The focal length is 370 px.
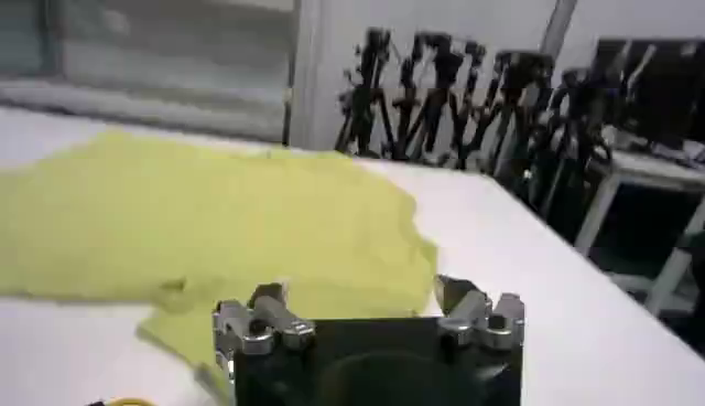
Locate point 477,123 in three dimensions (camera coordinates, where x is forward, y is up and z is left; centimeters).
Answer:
(146.8, 35.0, -48.6)

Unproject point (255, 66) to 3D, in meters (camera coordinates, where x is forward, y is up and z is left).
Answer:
(1.425, 0.560, 0.400)

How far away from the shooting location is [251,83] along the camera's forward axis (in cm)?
140.5

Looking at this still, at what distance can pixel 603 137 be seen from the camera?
4.083ft

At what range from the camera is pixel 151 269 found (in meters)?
0.282

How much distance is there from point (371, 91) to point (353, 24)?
1.892 feet

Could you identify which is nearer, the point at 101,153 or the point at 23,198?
the point at 23,198

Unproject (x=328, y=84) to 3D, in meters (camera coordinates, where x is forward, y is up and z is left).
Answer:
(1.616, 0.555, 0.125)

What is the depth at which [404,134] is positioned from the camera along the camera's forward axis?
134.1 centimetres

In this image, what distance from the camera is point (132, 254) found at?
29.4 centimetres

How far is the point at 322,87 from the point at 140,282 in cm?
147.6

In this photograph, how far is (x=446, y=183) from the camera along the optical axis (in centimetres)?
57.8

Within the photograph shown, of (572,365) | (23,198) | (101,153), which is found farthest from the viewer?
(101,153)

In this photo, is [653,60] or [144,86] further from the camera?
[653,60]

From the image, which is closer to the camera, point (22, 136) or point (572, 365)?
point (572, 365)

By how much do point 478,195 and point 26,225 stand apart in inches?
20.67

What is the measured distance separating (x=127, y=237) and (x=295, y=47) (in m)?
0.815

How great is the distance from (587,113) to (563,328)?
1266 millimetres

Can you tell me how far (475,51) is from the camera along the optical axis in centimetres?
134.2

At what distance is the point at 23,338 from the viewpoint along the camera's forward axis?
0.211m

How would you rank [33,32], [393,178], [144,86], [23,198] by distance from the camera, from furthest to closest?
1. [33,32]
2. [144,86]
3. [393,178]
4. [23,198]

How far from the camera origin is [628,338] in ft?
1.016

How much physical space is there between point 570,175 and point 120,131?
139.2 cm
